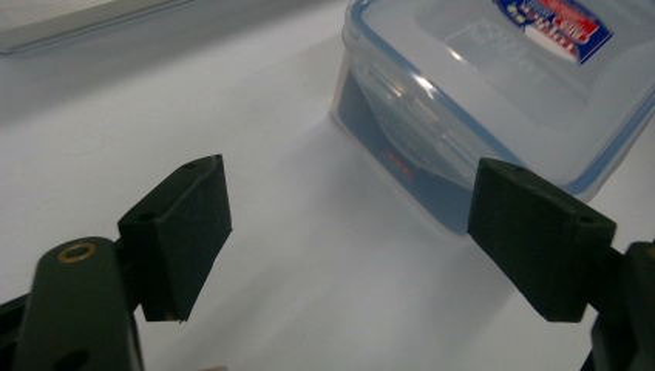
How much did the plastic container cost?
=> Can't tell from the photo.
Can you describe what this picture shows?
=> Two dark gripper fingers are held open above a white surface, with a clear plastic container with a lid nearby.
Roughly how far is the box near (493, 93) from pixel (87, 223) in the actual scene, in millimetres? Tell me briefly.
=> Somewhere around 179 mm.
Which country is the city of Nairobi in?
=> Kenya
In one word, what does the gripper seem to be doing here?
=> Grasping
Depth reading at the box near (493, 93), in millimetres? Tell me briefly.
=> Maybe 131 mm.
